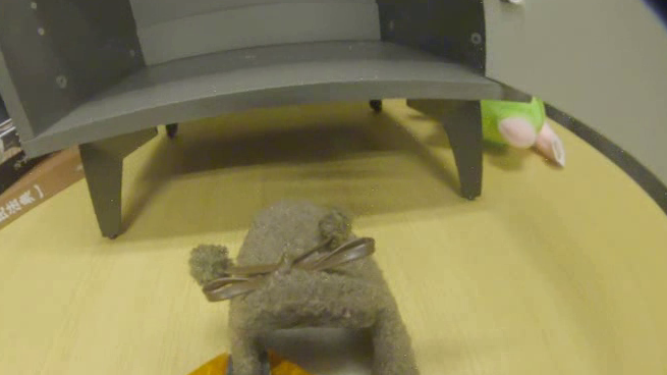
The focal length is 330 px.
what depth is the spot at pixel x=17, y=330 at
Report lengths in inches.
About 2.4 in

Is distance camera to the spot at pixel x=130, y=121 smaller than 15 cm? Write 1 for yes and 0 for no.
1

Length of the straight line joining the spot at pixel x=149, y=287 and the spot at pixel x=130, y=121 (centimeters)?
About 5.9 cm

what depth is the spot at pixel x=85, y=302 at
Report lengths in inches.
About 3.1 in

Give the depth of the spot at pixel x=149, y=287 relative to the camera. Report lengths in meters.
About 0.087 m

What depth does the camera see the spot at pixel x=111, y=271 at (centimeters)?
About 9.3 cm

